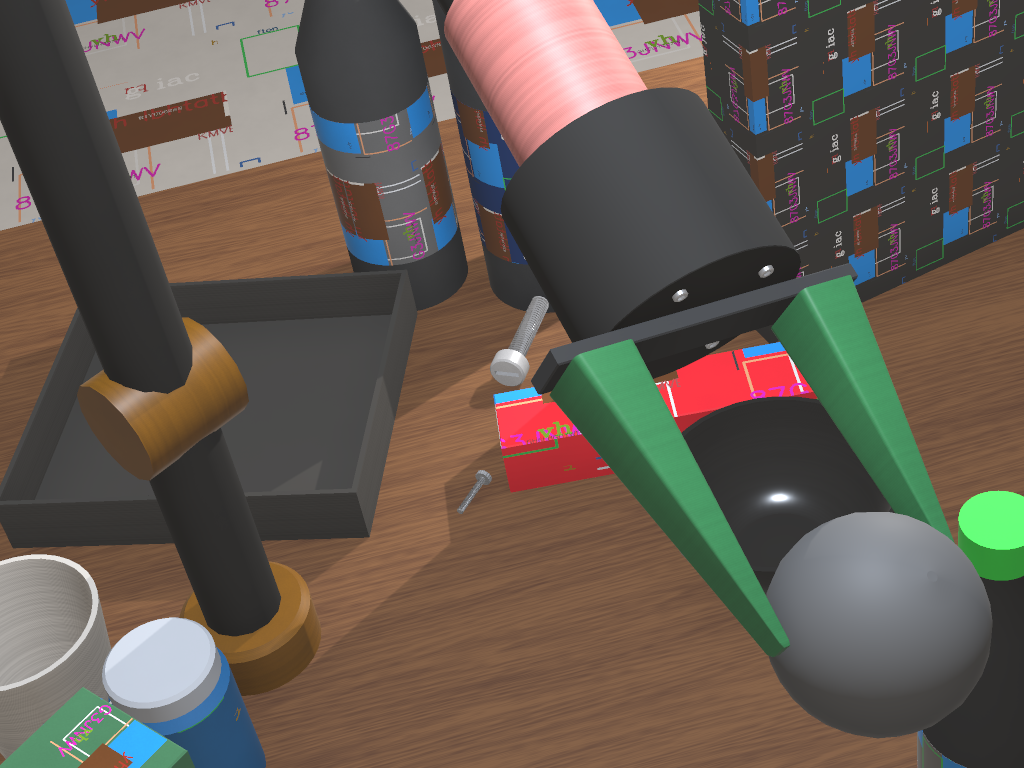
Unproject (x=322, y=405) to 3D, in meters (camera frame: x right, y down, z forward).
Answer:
(-0.119, 0.013, 1.118)

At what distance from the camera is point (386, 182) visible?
3.644 feet

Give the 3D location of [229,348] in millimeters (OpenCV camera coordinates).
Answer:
(-186, -23, 1175)

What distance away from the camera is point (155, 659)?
85.2cm

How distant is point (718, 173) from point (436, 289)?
2.069ft

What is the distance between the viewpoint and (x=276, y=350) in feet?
3.83

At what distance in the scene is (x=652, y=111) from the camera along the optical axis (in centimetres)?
55.8

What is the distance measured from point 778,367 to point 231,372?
340mm

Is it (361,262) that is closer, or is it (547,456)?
(547,456)

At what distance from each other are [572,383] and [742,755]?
399 mm

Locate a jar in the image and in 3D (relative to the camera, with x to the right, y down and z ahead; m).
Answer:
(183, 692), at (-0.154, 0.144, 0.835)

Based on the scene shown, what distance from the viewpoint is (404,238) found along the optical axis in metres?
1.14

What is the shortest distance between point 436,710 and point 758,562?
0.19m

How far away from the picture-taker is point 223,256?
1.26 metres

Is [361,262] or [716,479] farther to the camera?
[361,262]

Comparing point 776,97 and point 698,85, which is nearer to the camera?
point 776,97

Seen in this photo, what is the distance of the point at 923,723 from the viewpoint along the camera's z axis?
1.683ft

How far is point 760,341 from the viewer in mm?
1105
